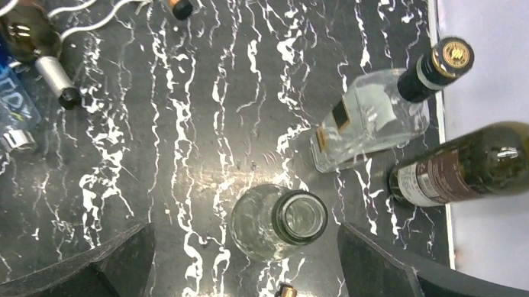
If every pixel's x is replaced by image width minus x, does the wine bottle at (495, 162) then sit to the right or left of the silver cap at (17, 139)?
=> left
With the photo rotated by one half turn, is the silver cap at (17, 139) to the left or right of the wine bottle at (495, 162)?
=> right
